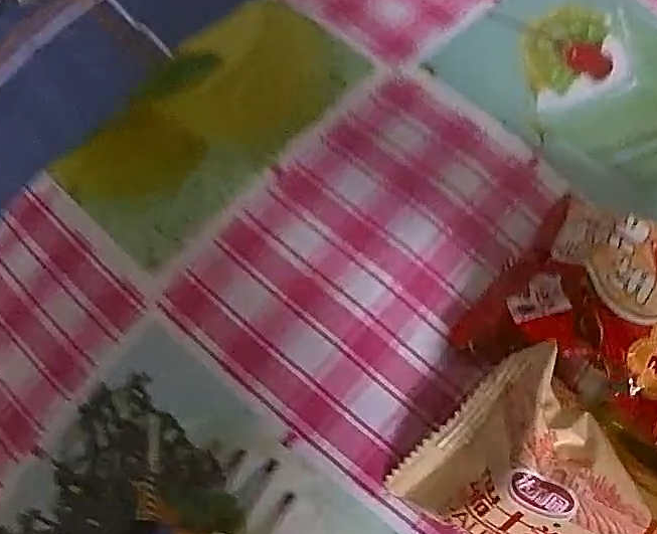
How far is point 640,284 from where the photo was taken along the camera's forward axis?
0.14 metres

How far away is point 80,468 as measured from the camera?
178mm

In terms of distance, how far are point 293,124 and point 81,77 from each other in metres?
0.09

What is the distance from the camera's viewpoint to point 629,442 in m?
0.16

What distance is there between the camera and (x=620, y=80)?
22.8 cm

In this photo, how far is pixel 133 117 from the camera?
22.1cm

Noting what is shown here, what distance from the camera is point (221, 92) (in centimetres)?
22.4

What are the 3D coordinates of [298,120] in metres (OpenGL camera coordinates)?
(-0.012, 0.053, -0.219)

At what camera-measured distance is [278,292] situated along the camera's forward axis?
0.647 feet

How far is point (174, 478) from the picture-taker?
0.18 m

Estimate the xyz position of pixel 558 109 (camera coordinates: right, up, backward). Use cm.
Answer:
(8.6, 6.3, -22.2)

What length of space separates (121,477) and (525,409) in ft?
0.40

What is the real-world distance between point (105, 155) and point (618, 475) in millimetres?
197

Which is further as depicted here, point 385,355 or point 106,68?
point 106,68

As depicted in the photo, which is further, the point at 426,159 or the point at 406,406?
the point at 426,159

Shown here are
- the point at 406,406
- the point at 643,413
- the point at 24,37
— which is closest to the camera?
the point at 643,413

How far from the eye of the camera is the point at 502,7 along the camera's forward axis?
240 mm

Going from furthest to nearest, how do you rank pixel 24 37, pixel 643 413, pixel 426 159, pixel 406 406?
pixel 24 37
pixel 426 159
pixel 406 406
pixel 643 413

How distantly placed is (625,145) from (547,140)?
1.29 inches

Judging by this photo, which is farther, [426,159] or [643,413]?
[426,159]

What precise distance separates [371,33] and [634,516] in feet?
0.64

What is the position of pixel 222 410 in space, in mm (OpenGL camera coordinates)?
(-33, -43, -184)

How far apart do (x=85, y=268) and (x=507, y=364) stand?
0.459 ft
